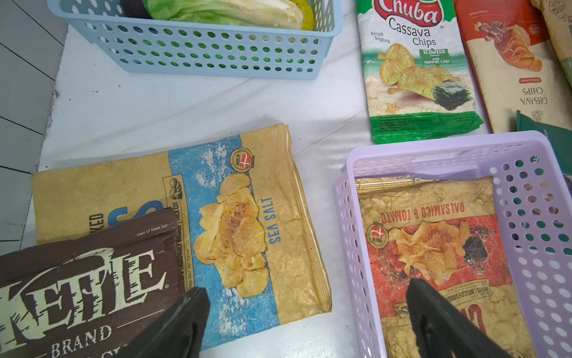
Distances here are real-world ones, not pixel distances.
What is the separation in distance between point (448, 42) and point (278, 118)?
310 millimetres

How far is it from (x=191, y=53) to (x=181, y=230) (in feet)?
0.647

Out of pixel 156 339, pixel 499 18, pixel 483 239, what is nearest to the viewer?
pixel 156 339

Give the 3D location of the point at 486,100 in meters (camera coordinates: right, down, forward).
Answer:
(0.301, -0.118, 0.318)

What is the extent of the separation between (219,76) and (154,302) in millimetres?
260

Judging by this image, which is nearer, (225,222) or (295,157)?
(225,222)

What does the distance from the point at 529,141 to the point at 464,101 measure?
115 millimetres

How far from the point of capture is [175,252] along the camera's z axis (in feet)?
0.657

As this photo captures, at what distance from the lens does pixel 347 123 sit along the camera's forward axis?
293 mm

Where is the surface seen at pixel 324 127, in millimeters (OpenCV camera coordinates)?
(42, -70, 286)

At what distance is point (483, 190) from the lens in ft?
0.868

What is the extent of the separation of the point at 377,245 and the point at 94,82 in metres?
0.403

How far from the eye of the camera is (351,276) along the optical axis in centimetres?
22.7

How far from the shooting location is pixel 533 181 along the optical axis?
0.761ft

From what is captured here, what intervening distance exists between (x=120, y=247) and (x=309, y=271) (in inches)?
7.54

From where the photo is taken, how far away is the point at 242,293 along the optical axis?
211 mm

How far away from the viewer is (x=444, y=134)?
30.5cm

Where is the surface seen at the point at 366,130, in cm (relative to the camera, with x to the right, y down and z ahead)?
(10.3, -6.8, 29.5)

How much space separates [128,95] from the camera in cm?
25.8

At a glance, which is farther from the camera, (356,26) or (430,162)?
(356,26)

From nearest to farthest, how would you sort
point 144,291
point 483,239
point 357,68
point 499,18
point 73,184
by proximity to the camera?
point 144,291, point 73,184, point 483,239, point 357,68, point 499,18

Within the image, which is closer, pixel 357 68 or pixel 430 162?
pixel 430 162

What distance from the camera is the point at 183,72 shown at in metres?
0.268
